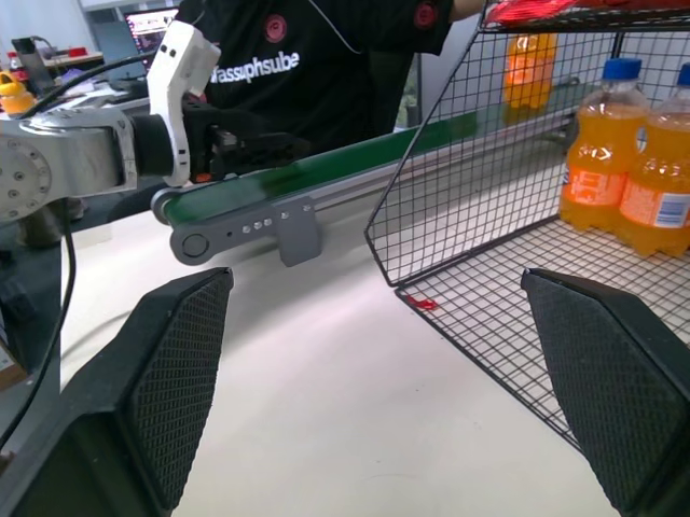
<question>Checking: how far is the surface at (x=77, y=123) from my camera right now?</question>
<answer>11.3 in</answer>
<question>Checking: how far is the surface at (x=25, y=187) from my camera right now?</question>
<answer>10.5 in</answer>
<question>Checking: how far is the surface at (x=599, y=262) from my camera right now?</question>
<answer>15.5 in</answer>
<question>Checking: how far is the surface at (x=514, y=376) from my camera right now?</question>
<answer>11.6 in</answer>
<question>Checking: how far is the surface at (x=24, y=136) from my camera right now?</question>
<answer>10.3 in</answer>
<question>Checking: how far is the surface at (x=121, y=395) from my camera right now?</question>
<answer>2.2 in</answer>
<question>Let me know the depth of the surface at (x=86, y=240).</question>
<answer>21.5 in</answer>
